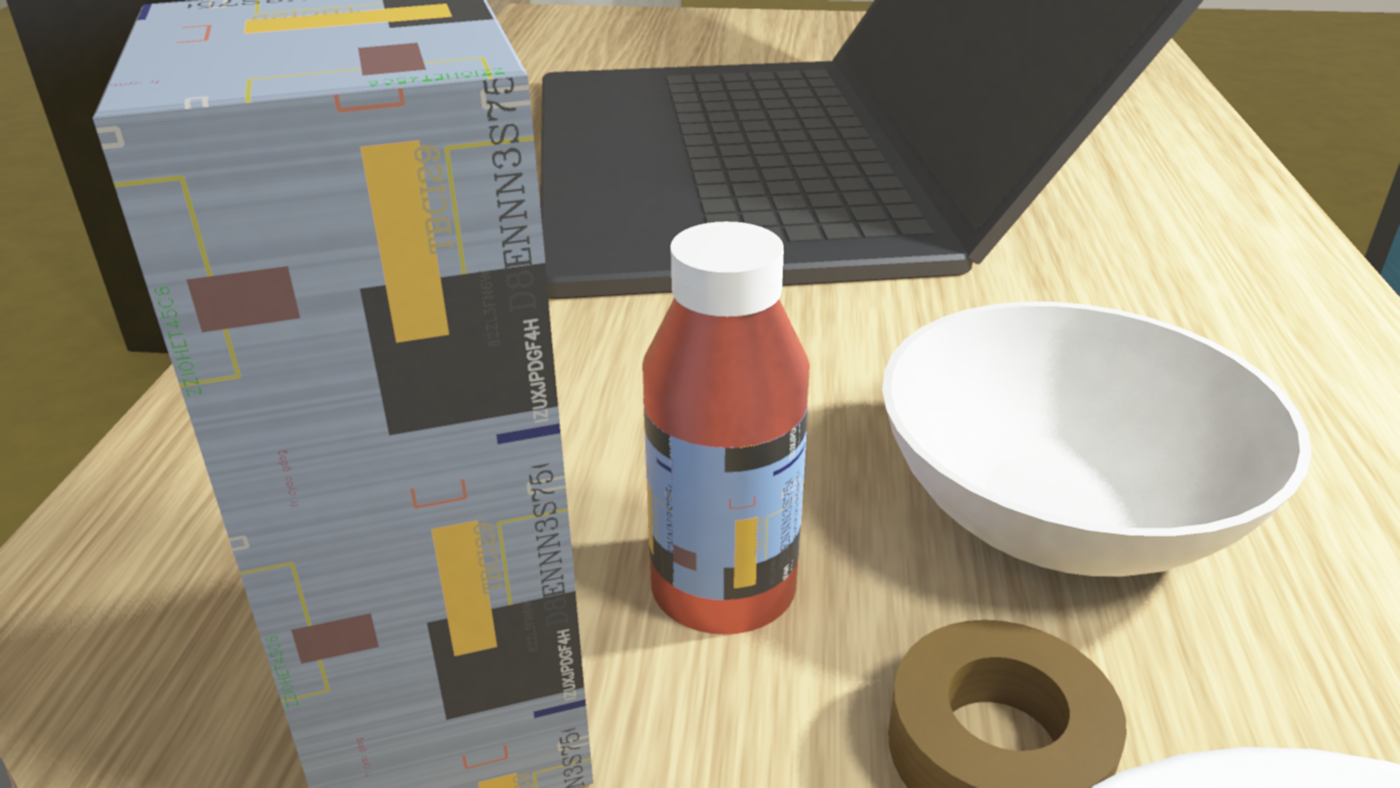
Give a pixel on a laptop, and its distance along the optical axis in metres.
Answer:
[838, 142], 0.652 metres

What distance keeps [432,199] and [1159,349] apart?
306 millimetres

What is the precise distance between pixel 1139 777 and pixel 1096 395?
183 mm

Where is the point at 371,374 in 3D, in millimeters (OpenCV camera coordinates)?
(-63, -4, 211)

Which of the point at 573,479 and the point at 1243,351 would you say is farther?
the point at 1243,351

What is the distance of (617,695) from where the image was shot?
323mm

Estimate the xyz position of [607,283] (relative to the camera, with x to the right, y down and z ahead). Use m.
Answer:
(-0.044, -0.052, 0.517)

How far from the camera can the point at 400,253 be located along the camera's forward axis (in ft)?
0.654

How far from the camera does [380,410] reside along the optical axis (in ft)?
0.707

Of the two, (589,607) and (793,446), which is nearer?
(793,446)

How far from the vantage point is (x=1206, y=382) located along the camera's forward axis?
0.397m

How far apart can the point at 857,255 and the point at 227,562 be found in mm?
311

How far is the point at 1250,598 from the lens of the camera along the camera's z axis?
1.163 feet

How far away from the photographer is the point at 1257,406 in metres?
0.377

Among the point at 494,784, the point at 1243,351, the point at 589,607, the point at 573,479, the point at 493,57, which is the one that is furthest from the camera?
the point at 1243,351

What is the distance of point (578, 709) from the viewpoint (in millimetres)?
279

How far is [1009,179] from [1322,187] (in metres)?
2.800

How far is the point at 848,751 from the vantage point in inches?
12.04
